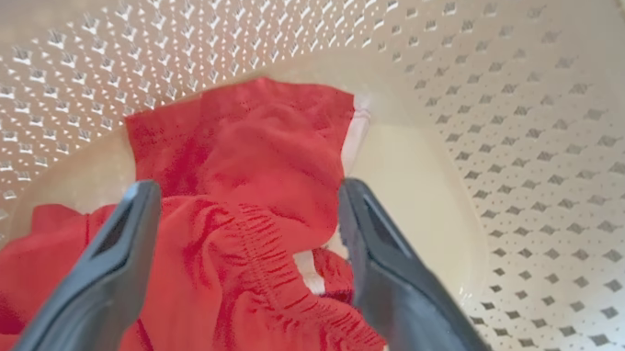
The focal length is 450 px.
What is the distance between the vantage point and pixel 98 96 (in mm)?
188

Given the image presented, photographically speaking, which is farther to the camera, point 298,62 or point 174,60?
point 298,62

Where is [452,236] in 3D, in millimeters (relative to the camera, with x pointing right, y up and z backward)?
(81, -35, -277)

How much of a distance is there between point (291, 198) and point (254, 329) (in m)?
0.063

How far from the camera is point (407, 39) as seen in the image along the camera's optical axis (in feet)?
0.777

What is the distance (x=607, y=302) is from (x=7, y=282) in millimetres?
252

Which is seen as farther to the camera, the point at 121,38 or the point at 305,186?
the point at 305,186

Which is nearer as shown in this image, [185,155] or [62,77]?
[62,77]

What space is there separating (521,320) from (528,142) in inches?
3.47

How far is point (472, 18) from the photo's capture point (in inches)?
8.16

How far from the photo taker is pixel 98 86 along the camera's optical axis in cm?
18.1

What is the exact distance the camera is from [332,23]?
22.5cm

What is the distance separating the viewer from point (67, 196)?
0.731 ft

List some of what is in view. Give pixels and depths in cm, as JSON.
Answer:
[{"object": "red fabric", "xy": [240, 259], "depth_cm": 18.2}]

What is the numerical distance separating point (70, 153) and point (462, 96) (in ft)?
0.670

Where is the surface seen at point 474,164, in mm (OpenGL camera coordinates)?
(88, 7, -257)

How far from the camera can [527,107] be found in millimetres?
216

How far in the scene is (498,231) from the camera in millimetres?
259
